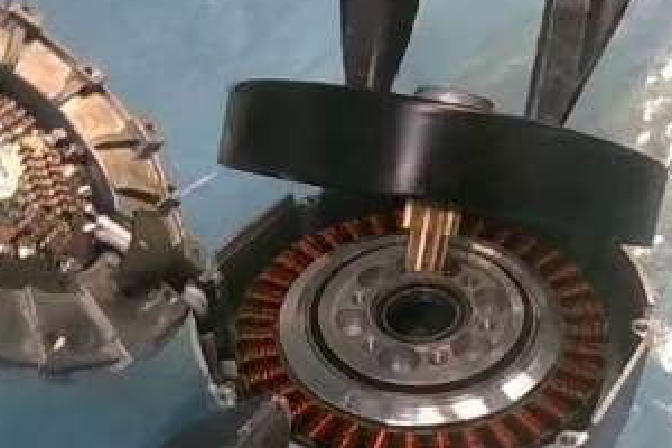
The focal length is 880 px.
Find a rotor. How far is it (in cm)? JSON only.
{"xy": [442, 160], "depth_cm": 14.1}
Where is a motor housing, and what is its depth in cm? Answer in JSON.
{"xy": [417, 364], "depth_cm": 17.2}
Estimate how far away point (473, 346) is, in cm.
17.5
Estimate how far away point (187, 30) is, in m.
0.334
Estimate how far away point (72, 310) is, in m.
0.153
